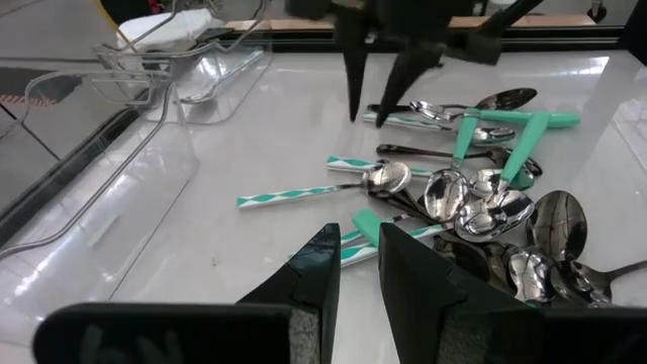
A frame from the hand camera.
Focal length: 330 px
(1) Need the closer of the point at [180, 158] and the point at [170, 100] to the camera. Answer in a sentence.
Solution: Pretty sure it's the point at [170, 100].
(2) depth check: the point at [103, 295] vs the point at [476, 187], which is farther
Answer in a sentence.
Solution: The point at [476, 187], it's more distant.
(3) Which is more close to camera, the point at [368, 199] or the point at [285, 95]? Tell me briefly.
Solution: Closer: the point at [368, 199]
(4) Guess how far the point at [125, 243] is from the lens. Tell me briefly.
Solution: About 31.8 cm.
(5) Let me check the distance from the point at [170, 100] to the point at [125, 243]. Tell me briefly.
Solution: Estimated: 14.9 cm.
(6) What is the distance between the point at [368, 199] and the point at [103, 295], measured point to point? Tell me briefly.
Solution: Just about 25.3 cm.
